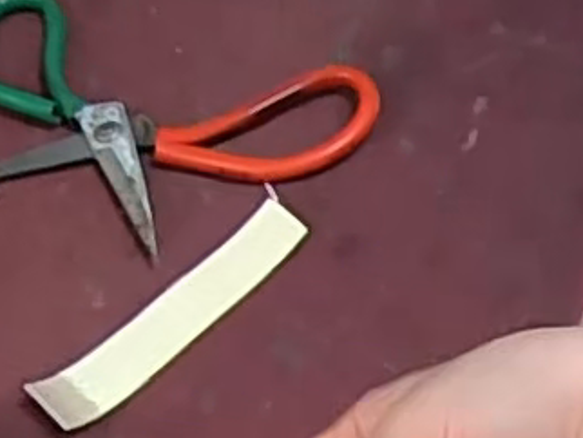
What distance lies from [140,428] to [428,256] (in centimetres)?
13.1

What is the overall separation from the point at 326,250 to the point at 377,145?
62 millimetres

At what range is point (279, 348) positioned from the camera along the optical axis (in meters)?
0.41

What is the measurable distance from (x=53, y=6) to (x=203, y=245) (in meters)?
0.18

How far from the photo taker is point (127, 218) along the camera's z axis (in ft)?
1.51

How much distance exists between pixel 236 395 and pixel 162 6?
23.7cm

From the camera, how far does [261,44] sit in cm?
52.2

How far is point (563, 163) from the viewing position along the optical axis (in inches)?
17.85

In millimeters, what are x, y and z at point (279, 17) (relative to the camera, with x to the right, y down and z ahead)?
(-6, -104, 531)

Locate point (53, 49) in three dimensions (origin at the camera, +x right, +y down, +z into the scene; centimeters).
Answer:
(-11.7, -8.5, 53.0)

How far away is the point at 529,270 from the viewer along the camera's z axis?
0.42 meters

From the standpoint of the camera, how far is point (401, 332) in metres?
0.41

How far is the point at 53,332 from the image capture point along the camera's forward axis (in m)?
0.43

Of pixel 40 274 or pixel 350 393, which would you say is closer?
pixel 350 393

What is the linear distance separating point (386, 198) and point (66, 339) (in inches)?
5.61

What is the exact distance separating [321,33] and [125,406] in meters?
0.21

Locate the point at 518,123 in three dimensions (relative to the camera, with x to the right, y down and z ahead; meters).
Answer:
(0.107, -0.044, 0.474)

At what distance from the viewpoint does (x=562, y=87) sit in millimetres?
486

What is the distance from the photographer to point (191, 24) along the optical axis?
1.753 ft
